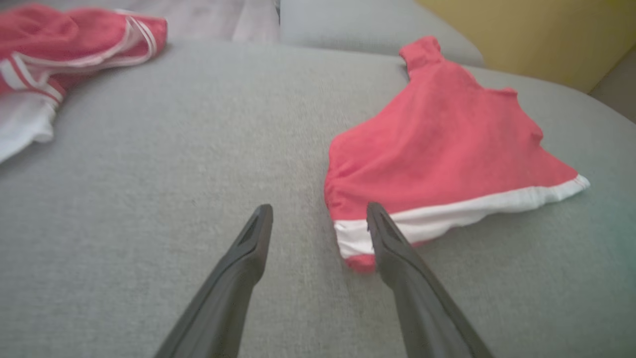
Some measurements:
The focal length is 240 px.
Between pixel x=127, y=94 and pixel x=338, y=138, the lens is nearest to pixel x=338, y=138.
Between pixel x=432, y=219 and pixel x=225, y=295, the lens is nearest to pixel x=225, y=295.
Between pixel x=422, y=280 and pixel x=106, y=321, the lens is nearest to pixel x=422, y=280.
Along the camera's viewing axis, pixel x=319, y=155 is 8.5 in out.
